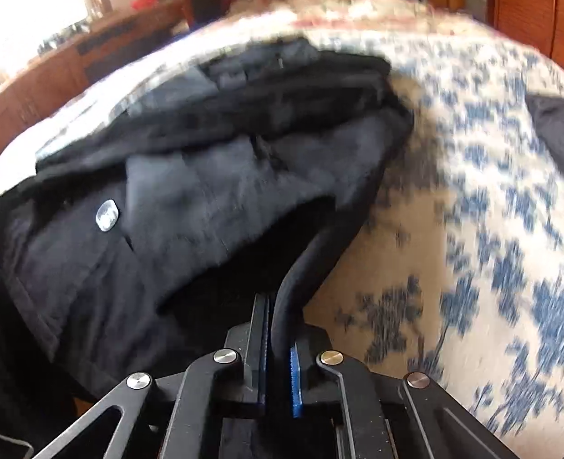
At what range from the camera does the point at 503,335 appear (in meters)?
0.106

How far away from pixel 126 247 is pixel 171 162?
0.078 meters

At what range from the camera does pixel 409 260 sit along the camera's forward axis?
0.494 feet

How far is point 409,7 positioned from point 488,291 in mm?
1534

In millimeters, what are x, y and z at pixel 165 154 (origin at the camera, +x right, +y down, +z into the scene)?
(-107, -69, 237)

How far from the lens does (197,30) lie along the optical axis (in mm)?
1049

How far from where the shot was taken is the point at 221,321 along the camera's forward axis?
138mm

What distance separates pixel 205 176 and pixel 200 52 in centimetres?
69.5

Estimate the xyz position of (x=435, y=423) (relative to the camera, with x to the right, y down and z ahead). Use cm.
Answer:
(3.7, 4.6, 4.8)

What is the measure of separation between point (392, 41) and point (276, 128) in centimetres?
53.3

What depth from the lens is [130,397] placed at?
5.6 centimetres

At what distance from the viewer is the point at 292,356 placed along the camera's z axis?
8.3 centimetres

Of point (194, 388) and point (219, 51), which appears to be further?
point (219, 51)

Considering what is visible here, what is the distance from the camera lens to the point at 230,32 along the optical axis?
2.861 feet

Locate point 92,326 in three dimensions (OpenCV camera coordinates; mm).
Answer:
(-128, 66, 151)

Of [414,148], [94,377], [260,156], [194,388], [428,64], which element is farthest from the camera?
[428,64]

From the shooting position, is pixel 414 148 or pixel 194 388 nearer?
pixel 194 388

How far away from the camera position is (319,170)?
0.210m

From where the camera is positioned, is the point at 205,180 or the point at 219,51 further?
the point at 219,51

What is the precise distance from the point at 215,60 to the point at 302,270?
0.560 meters

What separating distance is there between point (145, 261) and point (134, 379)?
0.074 m

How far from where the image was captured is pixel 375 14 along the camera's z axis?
0.950 meters

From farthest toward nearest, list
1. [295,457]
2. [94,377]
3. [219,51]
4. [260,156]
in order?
1. [219,51]
2. [260,156]
3. [94,377]
4. [295,457]
